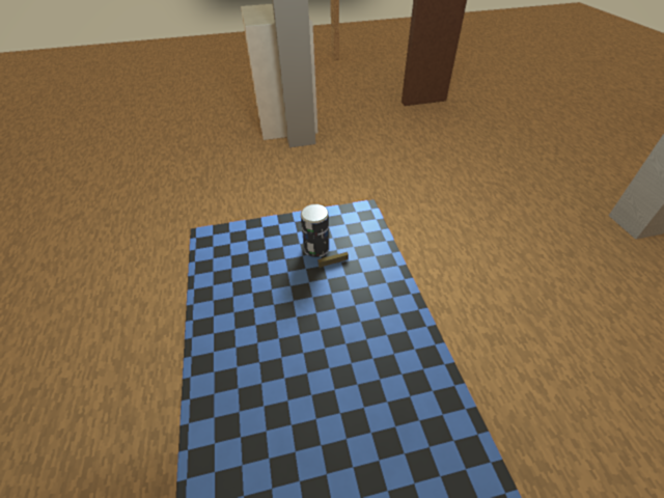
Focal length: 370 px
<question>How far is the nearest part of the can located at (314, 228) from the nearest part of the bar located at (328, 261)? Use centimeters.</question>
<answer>1.9</answer>
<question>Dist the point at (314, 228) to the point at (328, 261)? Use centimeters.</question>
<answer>9.7</answer>
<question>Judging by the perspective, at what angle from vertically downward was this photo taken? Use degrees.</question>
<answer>44</answer>
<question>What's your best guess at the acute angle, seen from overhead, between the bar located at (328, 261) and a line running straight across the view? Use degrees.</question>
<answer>20</answer>
